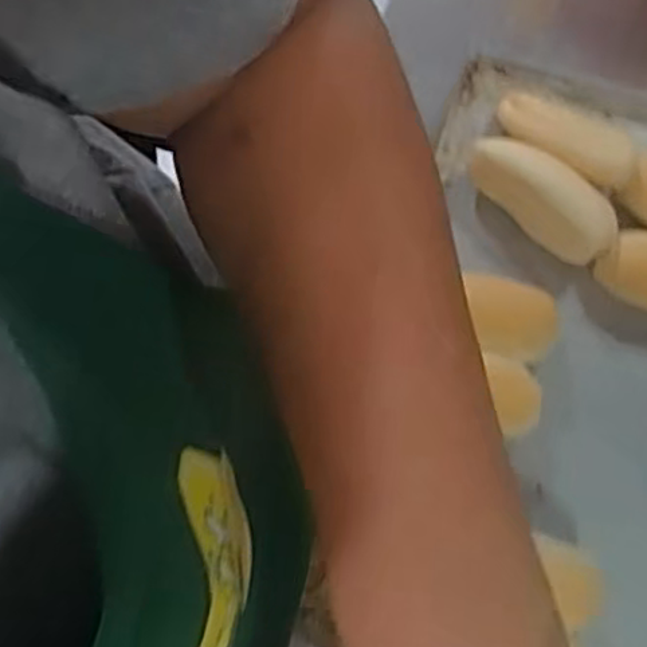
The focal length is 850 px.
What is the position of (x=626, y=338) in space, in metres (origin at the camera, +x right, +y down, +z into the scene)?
(0.161, 0.008, 0.438)

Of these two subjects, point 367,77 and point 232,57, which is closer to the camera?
point 232,57

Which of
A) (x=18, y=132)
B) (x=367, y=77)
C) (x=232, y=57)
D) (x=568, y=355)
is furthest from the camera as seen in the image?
(x=568, y=355)

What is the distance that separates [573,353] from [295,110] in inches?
10.13

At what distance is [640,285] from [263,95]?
280 millimetres

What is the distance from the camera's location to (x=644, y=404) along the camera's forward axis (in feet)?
1.418

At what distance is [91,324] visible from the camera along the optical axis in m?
0.204

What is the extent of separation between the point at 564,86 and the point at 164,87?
32.1cm

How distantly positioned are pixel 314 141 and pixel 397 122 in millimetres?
26

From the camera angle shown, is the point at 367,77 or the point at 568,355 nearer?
the point at 367,77

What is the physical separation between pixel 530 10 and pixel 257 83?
36.7 centimetres

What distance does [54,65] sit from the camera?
19.1 centimetres

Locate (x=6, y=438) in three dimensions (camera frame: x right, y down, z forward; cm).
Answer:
(-6.1, 2.2, 17.3)

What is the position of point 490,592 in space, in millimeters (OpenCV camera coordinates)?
(41, 65, 202)

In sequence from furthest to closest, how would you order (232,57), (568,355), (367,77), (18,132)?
(568,355) > (367,77) > (232,57) > (18,132)

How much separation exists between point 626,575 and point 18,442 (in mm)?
342

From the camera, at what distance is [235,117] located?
0.236 meters

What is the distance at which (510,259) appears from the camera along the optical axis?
0.446 metres

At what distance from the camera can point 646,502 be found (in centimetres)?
42.6

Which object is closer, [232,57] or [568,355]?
[232,57]

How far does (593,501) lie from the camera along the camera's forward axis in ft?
1.397

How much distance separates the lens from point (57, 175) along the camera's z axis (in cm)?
20.5

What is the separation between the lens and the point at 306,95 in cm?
23.0
